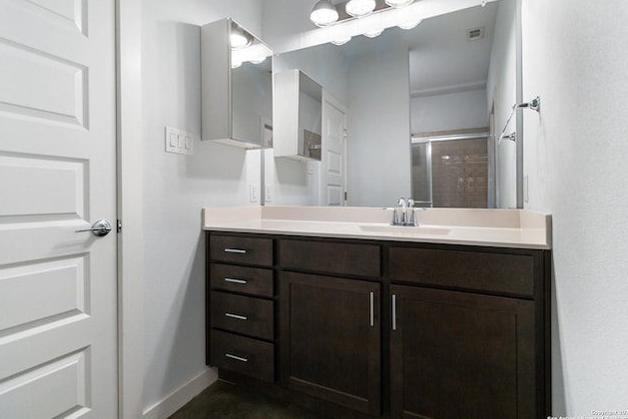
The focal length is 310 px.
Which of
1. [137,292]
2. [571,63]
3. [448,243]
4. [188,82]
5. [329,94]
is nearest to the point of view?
[571,63]

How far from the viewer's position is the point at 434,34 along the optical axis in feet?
5.56

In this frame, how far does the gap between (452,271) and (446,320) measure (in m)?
0.18

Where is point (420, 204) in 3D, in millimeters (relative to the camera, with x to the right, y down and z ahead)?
(584, -30, 1709)

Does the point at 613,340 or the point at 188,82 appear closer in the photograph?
the point at 613,340

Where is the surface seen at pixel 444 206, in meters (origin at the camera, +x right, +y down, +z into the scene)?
(0.70, -0.02, 1.66)

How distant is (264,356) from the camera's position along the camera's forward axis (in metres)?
1.51

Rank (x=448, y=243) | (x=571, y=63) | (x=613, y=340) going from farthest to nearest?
(x=448, y=243)
(x=571, y=63)
(x=613, y=340)

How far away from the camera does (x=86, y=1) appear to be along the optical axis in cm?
117

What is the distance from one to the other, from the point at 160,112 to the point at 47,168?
0.55m

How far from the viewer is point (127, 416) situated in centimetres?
131

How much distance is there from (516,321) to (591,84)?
0.76 m

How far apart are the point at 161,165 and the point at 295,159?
0.89 m

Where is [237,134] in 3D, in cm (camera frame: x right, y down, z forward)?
(-41, -40, 167)

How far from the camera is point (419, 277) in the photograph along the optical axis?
1192 mm

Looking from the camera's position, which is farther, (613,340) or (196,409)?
(196,409)

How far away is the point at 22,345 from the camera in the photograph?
1.01m

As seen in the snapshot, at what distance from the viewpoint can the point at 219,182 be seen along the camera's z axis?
5.97 feet

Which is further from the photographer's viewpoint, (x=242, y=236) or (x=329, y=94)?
(x=329, y=94)

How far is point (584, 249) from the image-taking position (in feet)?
2.39

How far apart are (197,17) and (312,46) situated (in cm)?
70

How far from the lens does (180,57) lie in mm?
1581

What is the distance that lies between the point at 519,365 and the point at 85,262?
1603mm
